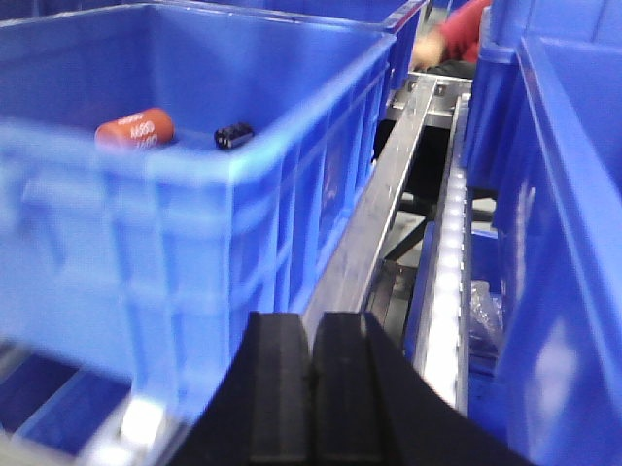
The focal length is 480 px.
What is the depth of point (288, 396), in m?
0.082
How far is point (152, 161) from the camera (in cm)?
18.7
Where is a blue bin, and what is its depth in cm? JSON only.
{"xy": [292, 193], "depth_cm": 26.0}
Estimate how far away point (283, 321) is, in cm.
10.2
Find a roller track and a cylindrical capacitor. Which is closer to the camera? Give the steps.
Roller track: pixel (447, 282), depth ≈ 41.5 cm
Cylindrical capacitor: pixel (233, 134), depth ≈ 58.3 cm
Depths: 41.5 < 58.3
Closer: roller track
